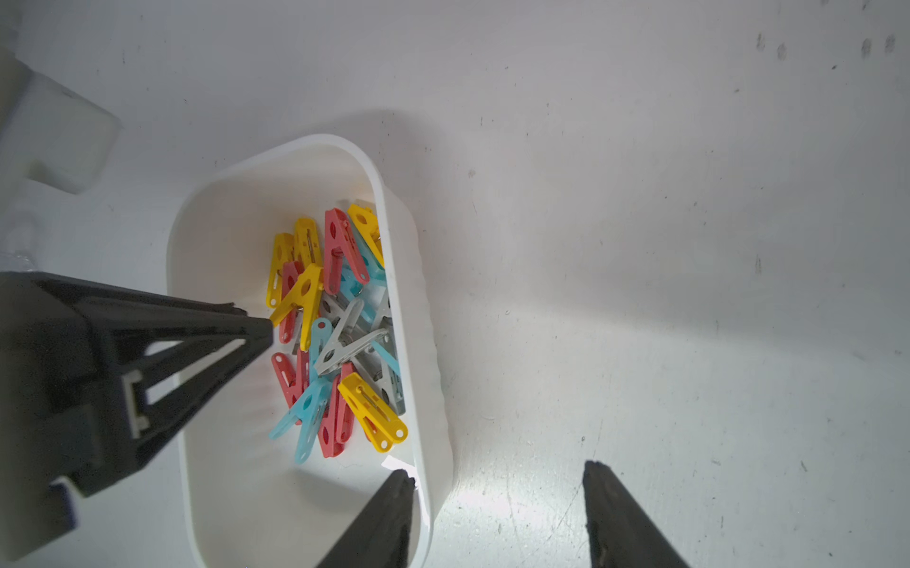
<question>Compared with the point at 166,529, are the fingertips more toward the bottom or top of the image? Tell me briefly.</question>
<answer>The fingertips are nearer the top of the image than the point at 166,529.</answer>
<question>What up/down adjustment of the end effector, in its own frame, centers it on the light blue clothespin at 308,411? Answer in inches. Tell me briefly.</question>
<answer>The gripper should go 3.2 inches down.</answer>
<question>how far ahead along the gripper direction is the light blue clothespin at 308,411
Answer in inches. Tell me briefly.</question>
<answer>Around 3.9 inches to go.</answer>
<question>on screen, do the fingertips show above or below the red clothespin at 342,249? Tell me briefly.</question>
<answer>In the picture, the fingertips are below the red clothespin at 342,249.</answer>
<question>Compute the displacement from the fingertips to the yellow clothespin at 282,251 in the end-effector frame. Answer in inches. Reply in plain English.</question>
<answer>5.7 inches left, 0.1 inches up and 6.6 inches forward from the fingertips.</answer>
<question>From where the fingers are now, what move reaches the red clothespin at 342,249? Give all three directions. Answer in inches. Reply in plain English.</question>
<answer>To get to the red clothespin at 342,249: 3.6 inches left, 0.4 inches up and 6.0 inches forward.</answer>
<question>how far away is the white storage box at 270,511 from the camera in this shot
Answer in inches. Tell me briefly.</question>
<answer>Maybe 8.7 inches.</answer>
